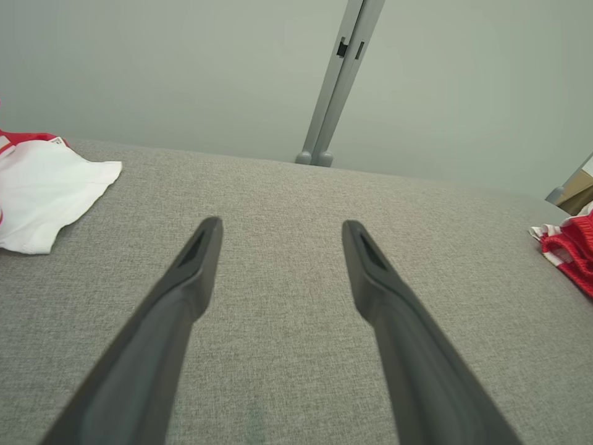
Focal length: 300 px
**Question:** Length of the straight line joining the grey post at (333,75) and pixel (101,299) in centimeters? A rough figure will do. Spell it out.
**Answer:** Sixty centimetres.

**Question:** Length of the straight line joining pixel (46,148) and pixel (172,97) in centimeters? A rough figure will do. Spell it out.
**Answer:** Thirty-two centimetres.

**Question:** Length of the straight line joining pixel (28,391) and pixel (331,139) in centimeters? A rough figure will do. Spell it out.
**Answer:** Seventy centimetres.

